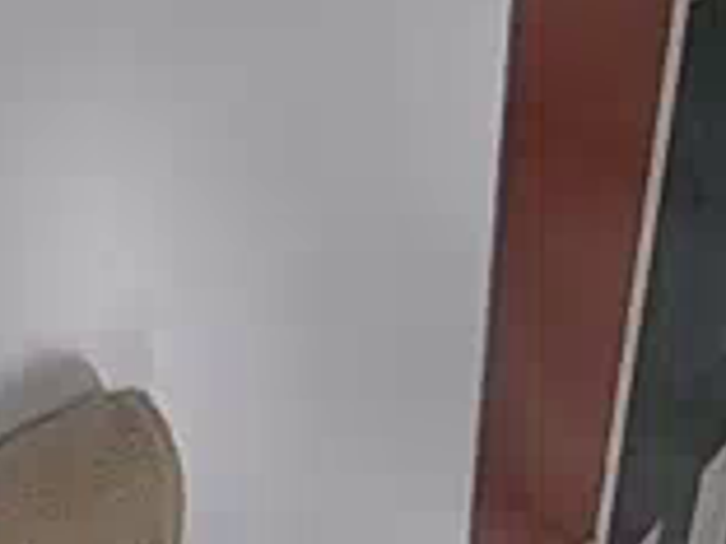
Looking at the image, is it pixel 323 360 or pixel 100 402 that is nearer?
pixel 100 402

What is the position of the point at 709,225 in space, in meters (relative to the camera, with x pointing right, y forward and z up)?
(1.101, 3.672, 0.162)

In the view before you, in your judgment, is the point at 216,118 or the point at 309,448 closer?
the point at 216,118

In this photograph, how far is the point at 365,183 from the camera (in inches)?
17.92

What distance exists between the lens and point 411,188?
48.9 centimetres

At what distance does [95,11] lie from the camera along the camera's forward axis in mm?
303

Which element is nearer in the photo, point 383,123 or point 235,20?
point 235,20

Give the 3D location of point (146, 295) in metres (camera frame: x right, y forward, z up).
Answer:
(-0.078, 0.362, -0.009)

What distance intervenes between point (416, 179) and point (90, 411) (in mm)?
208

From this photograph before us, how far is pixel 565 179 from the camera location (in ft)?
8.831

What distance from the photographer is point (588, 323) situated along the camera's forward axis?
3.095 metres

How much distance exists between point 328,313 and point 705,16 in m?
2.899

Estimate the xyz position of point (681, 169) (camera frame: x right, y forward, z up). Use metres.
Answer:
(0.922, 3.316, 0.315)

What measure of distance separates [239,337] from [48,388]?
0.098 metres

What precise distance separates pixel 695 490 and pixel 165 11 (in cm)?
443.1

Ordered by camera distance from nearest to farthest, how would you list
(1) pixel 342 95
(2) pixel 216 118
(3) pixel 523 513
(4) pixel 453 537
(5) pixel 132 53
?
1. (5) pixel 132 53
2. (2) pixel 216 118
3. (1) pixel 342 95
4. (4) pixel 453 537
5. (3) pixel 523 513

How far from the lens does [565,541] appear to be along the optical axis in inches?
137.00

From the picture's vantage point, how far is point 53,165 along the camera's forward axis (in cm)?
30.8

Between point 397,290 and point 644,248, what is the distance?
2854 mm

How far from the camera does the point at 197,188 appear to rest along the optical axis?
36.7cm

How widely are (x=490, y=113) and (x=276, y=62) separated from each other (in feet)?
0.564

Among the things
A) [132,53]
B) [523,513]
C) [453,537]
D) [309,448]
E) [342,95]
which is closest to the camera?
[132,53]

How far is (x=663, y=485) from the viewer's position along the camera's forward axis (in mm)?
4070
